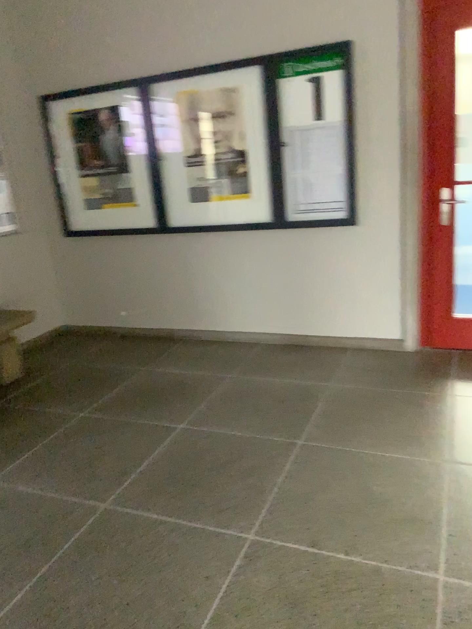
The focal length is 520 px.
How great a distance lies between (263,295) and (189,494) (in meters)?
1.95

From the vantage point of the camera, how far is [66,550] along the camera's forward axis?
79.2 inches

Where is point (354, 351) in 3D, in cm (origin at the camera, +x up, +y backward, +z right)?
(-31, -369, 84)

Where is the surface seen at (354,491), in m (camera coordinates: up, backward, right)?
(-0.77, -2.18, 0.50)

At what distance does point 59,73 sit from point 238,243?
1.91 metres

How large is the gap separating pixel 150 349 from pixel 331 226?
5.51 ft

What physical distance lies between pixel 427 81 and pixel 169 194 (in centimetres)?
193

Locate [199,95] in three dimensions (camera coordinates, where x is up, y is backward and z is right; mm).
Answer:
(1507, -3719, -254)

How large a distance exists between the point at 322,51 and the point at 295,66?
0.19 metres

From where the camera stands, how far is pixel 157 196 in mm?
4035

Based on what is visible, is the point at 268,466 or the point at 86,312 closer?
the point at 268,466

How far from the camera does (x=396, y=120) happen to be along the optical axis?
3.25 metres

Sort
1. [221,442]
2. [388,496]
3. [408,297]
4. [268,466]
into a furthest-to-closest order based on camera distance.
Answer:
[408,297], [221,442], [268,466], [388,496]

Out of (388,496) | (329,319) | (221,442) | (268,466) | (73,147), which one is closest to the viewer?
(388,496)

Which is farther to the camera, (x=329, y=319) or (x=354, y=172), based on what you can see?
(x=329, y=319)

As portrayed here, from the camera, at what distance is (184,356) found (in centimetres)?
389

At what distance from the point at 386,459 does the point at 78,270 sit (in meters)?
3.14

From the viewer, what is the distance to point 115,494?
2.32 m

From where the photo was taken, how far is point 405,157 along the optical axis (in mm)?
3303

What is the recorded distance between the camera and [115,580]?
185 centimetres

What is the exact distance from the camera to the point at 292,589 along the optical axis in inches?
68.2

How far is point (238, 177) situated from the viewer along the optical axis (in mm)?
3771

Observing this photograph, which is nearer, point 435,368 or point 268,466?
point 268,466
